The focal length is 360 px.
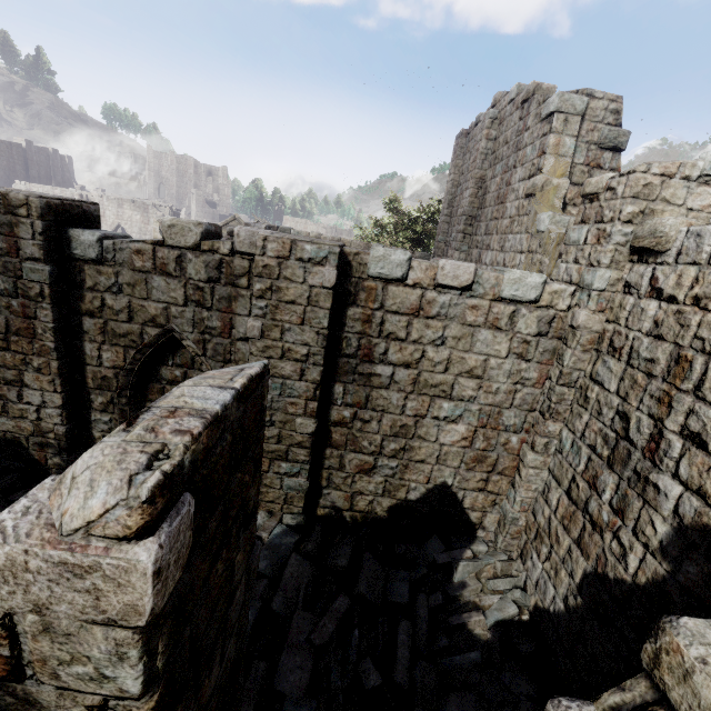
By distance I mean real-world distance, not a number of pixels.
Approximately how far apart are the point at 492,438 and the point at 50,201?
28.0ft

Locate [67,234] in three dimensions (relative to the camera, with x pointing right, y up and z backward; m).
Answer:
(-4.75, 1.99, -5.86)

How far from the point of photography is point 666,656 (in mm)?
2326

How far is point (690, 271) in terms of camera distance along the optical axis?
432cm

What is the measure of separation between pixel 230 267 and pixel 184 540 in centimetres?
547

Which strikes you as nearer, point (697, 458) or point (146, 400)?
point (697, 458)

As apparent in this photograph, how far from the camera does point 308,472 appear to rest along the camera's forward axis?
678 cm

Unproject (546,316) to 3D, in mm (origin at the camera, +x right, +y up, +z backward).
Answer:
(3241, 671, -6047)

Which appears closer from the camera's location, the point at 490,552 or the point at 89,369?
the point at 89,369

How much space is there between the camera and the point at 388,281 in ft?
19.5

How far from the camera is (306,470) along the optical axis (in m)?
6.74

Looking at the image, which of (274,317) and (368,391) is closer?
(274,317)

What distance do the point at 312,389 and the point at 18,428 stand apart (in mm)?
5655

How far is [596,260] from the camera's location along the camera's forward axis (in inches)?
221

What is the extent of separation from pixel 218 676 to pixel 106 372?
20.4 ft

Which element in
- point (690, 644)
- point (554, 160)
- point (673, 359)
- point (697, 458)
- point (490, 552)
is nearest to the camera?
point (690, 644)

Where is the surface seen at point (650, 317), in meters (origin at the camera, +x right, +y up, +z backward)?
(3.99, 0.52, -4.80)

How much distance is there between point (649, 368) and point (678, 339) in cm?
51

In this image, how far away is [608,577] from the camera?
480 centimetres

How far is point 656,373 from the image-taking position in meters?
4.57

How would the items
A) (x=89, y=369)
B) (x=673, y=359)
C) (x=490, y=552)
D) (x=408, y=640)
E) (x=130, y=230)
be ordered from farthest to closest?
(x=130, y=230) > (x=490, y=552) > (x=89, y=369) > (x=408, y=640) > (x=673, y=359)

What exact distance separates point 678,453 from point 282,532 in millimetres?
5946

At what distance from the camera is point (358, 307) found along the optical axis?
610cm
